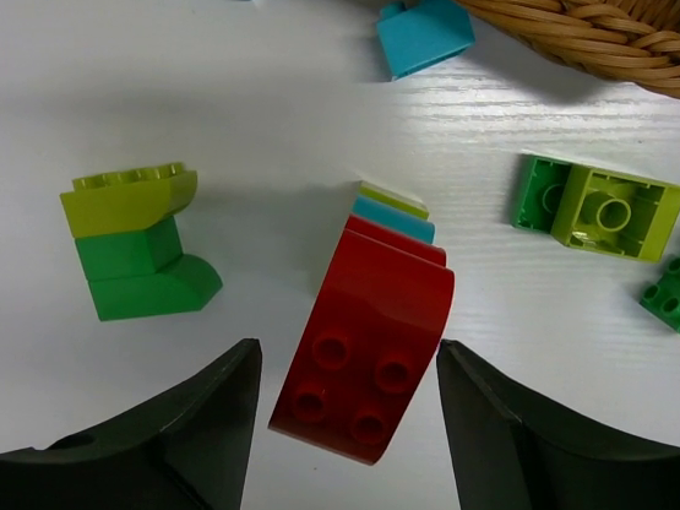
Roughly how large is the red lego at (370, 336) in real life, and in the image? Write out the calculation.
Physical size ≈ 5.5 cm
Opposite edges: (327, 448), (404, 251)
Size in pixels = √((404 − 327)² + (448 − 251)²) = 212 px
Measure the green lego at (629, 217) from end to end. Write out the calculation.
Physical size ≈ 4.5 cm
Opposite edges: (561, 203), (673, 226)
Size in pixels = √((673 − 561)² + (226 − 203)²) = 114 px
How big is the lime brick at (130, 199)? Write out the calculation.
Physical size ≈ 5.3 cm
Opposite edges: (65, 210), (195, 190)
Size in pixels = √((195 − 65)² + (210 − 190)²) = 132 px
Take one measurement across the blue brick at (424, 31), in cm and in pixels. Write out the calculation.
Physical size ≈ 2.0 cm
Opposite edges: (415, 7), (437, 62)
Size in pixels = √((437 − 415)² + (62 − 7)²) = 59 px
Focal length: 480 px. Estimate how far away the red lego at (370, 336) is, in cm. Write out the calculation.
Distance from the camera = focal length × physical size ÷ size in pixels = 480 × 5.5 ÷ 212 = 12.5 cm
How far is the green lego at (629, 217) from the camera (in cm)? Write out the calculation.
Distance from the camera = focal length × physical size ÷ size in pixels = 480 × 4.5 ÷ 114 = 18.9 cm
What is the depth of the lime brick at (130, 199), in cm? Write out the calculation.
Distance from the camera = focal length × physical size ÷ size in pixels = 480 × 5.3 ÷ 132 = 19.3 cm
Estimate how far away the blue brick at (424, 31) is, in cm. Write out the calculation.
Distance from the camera = focal length × physical size ÷ size in pixels = 480 × 2.0 ÷ 59 = 16.3 cm
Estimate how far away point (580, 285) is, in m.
0.229
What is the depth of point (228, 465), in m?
0.108
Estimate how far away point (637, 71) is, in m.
0.145
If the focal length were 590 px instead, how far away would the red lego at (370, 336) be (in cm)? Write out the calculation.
Distance from the camera = focal length × physical size ÷ size in pixels = 590 × 5.5 ÷ 212 = 15.3 cm
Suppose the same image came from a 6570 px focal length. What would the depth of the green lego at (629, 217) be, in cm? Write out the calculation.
Distance from the camera = focal length × physical size ÷ size in pixels = 6570 × 4.5 ÷ 114 = 259.3 cm
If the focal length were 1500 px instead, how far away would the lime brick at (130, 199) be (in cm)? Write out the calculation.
Distance from the camera = focal length × physical size ÷ size in pixels = 1500 × 5.3 ÷ 132 = 60.2 cm
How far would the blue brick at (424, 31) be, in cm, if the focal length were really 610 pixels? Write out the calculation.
Distance from the camera = focal length × physical size ÷ size in pixels = 610 × 2.0 ÷ 59 = 20.7 cm
